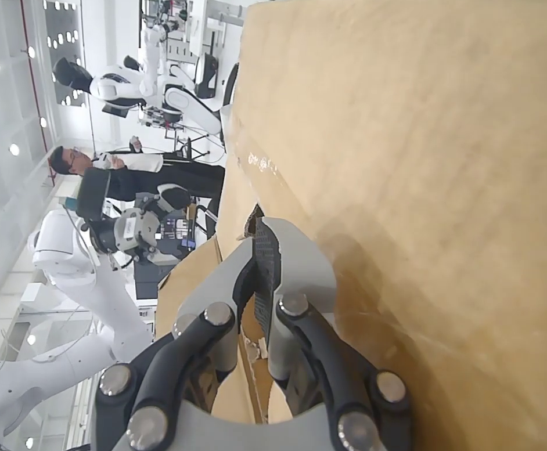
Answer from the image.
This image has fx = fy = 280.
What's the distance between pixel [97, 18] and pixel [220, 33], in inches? Close to 158 inches.
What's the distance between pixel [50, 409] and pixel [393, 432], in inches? Close to 294 inches.
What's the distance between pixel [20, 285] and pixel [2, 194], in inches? Close to 78 inches.
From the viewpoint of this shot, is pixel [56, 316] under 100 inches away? No
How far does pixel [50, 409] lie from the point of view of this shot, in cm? Roughly 486 centimetres.
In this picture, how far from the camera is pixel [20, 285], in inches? It's about 219 inches away.
